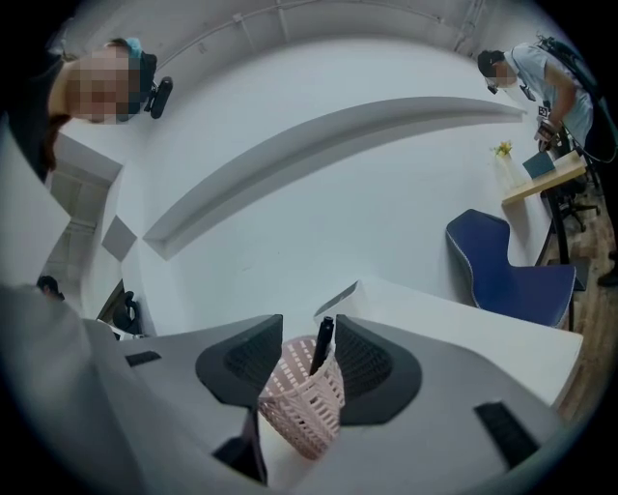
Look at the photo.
| nearer item, the surface at [217, 303] vs the surface at [304, 122] | The surface at [304, 122] |
| foreground pick, the surface at [180, 242] vs the surface at [372, 189] | The surface at [372, 189] |
| depth to the surface at [281, 160] | 71.1 cm |
| the surface at [269, 231] range from camera | 67.2 cm |
| the surface at [372, 211] camera depth | 62.7 cm |
